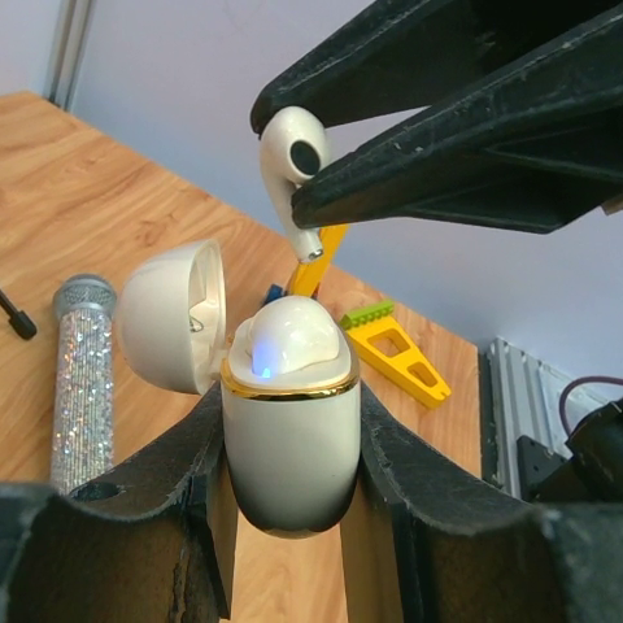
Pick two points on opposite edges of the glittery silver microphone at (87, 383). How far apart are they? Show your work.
Actual span ≈ 3.7 cm
Edge pixels: (56, 383), (112, 384)
Span in pixels = √((112 - 56)² + (384 - 383)²) = 56 px
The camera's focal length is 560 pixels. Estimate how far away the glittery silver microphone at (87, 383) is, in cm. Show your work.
Distance = focal length · actual span / span in pixels = 560 · 3.7 / 56 = 37.0 cm
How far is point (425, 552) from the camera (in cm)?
5.3
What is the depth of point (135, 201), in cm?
66.3
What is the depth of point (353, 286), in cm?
75.2
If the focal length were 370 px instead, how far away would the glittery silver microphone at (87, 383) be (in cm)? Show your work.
Distance = focal length · actual span / span in pixels = 370 · 3.7 / 56 = 24.4 cm
